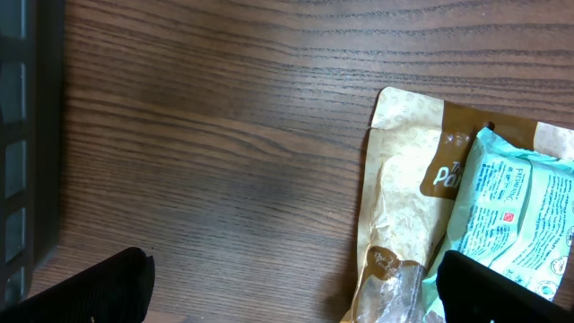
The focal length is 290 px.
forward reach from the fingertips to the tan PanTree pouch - 10.7 cm.
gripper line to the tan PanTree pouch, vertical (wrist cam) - 0.9 cm up.
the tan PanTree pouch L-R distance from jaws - 9.0 cm to the right.
